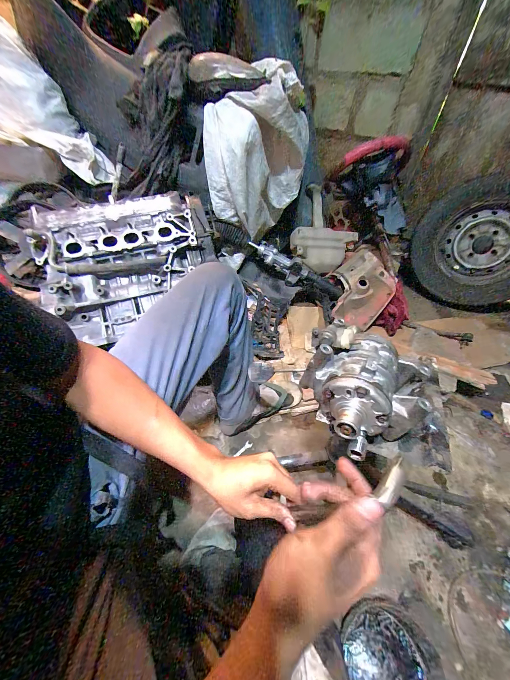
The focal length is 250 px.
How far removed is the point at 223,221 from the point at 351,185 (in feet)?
1.884

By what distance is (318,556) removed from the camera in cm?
17.9

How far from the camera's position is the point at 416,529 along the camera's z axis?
0.624 m

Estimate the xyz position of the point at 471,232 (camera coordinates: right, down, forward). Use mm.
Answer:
(965, -482, 1058)

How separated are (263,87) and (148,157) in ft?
1.862

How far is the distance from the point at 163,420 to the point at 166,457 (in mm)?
47

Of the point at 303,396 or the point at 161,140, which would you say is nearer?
the point at 303,396

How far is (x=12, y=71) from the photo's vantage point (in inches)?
35.81

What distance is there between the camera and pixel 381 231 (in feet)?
3.600

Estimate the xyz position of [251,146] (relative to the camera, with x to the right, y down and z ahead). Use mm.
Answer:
(-9, -661, 829)

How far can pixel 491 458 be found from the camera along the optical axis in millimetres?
727

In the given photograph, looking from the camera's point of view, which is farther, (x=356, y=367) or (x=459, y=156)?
(x=459, y=156)

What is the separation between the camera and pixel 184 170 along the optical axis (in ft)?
3.227

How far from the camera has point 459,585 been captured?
55.4cm

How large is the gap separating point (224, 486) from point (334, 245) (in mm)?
1056

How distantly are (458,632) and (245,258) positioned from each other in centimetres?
120.1

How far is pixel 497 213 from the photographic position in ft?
3.285

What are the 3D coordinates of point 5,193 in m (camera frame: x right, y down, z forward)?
(-1.063, -0.629, 1.084)

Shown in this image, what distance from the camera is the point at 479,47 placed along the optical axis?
79.0 centimetres

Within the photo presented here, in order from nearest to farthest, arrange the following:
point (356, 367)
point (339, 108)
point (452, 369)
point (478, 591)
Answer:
point (356, 367) < point (478, 591) < point (452, 369) < point (339, 108)

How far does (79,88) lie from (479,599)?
197.1cm

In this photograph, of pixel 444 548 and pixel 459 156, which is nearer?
pixel 444 548

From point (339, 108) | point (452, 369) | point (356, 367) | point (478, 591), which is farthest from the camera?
point (339, 108)
